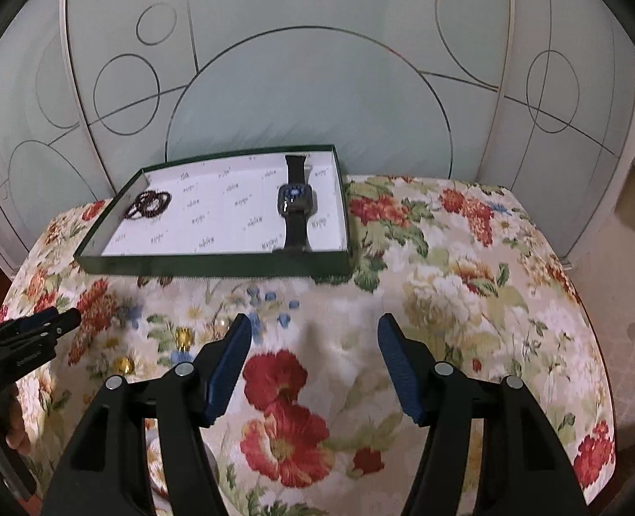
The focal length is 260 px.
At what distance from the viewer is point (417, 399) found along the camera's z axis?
0.067 metres

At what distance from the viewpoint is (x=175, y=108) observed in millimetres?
290

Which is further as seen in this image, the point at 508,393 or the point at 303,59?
the point at 303,59

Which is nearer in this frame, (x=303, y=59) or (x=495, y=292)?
(x=495, y=292)

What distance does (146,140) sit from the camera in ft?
1.053

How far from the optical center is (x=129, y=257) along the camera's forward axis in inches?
7.94

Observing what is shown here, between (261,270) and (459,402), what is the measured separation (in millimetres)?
186

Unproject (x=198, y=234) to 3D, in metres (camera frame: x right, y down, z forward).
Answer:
(-0.135, -0.027, 0.268)

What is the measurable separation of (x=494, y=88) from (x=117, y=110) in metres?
0.604

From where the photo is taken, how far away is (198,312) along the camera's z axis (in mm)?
202

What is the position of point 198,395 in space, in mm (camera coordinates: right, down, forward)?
(-37, 43, 65)

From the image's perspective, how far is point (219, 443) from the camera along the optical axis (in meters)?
0.130

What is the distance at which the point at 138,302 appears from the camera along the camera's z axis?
0.677ft

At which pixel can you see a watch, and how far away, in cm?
[295, 199], 27.4 cm

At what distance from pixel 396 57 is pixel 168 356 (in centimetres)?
42.2

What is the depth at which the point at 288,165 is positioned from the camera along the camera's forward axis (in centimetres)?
32.1

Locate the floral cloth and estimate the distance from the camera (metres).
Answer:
(461, 278), 0.221 metres

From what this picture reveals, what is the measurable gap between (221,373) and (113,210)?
34.6cm

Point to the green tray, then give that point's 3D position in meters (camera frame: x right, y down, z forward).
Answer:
(216, 266), at (-0.088, 0.007, 0.212)

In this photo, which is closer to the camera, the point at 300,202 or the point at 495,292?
the point at 495,292
